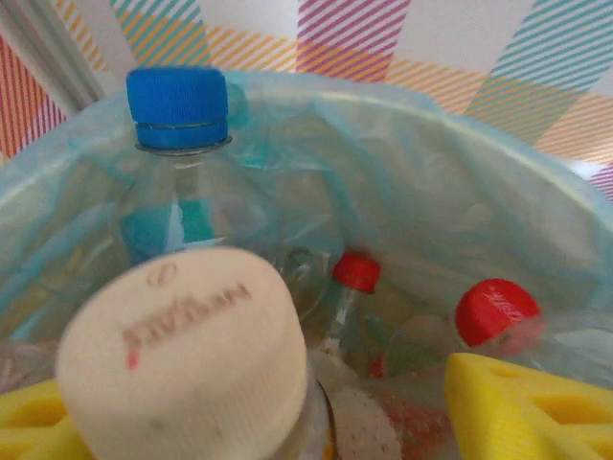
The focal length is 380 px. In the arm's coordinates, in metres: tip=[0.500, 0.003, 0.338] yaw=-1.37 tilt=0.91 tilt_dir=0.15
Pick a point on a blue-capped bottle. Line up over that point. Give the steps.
Blue-capped bottle: at (182, 139)
Going straight down, the gripper lands at: (304, 373)
Gap right in the picture ≈ -0.040 m
Gap up in the picture ≈ 0.071 m
Picture right, in the arm's axes = (cos(yaw), sin(yaw)) = (cos(-1.37), sin(-1.37)) = (0.199, -0.980)
Picture up, in the arm's axes = (-sin(yaw), cos(yaw)) = (0.980, 0.199)
Move = gap right × picture right + gap up × picture up = -0.040 × (0.199, -0.980) + 0.071 × (0.980, 0.199) = (0.062, 0.053) m
New position = tip + move = (0.500, 0.003) + (0.062, 0.053) = (0.562, 0.056) m
Length of the move = √(0.062² + 0.053²) = 0.082 m
Lined up to begin with (within 0.02 m)? 0.082 ≥ 0.02, so no
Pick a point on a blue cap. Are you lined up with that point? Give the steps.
Blue cap: at (186, 112)
Going straight down, the gripper lands at: (304, 373)
Gap right in the picture ≈ -0.037 m
Gap up in the picture ≈ 0.077 m
Picture right, in the arm's axes = (cos(yaw), sin(yaw)) = (cos(-1.37), sin(-1.37)) = (0.199, -0.980)
Picture up, in the arm's axes = (-sin(yaw), cos(yaw)) = (0.980, 0.199)
Move = gap right × picture right + gap up × picture up = -0.037 × (0.199, -0.980) + 0.077 × (0.980, 0.199) = (0.068, 0.052) m
New position = tip + move = (0.500, 0.003) + (0.068, 0.052) = (0.568, 0.055) m
Length of the move = √(0.068² + 0.052²) = 0.086 m
Lined up (within 0.02 m)? 0.086 ≥ 0.02, so no
